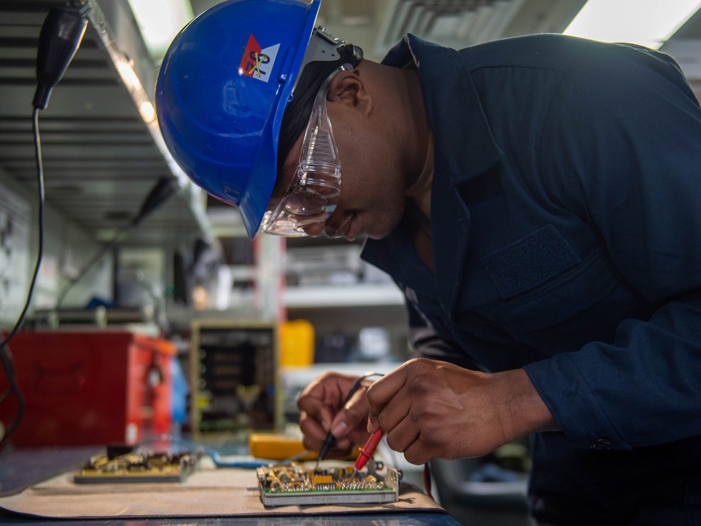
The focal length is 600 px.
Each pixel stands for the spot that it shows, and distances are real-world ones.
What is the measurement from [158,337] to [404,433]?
165cm

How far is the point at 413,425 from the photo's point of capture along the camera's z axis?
0.76 m

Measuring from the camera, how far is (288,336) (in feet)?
10.5

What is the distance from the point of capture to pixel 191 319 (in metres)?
2.56

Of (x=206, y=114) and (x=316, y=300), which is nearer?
(x=206, y=114)

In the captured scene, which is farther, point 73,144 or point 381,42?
point 381,42

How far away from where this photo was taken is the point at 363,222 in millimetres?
1029

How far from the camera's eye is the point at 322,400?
1.17 meters

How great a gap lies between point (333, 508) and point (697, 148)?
0.62 metres

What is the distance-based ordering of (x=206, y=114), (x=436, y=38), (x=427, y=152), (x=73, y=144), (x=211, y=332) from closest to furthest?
(x=206, y=114)
(x=427, y=152)
(x=73, y=144)
(x=436, y=38)
(x=211, y=332)

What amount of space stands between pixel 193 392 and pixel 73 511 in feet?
4.96

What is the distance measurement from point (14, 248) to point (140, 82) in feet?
2.52

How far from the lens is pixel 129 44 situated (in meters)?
1.08

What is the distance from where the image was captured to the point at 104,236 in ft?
7.49

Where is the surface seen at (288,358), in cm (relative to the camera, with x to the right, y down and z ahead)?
(-33, 51, 318)

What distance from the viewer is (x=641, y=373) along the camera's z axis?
0.70 m

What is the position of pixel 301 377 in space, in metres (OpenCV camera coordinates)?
(-0.24, 0.54, 2.86)

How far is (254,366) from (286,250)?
1333mm

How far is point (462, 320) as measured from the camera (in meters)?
1.02

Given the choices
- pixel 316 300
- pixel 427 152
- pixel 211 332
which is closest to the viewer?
pixel 427 152

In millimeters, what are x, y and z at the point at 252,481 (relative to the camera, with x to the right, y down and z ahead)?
(-154, 343, 942)

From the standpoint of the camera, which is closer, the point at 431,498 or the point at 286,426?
the point at 431,498

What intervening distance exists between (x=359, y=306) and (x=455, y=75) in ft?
8.51
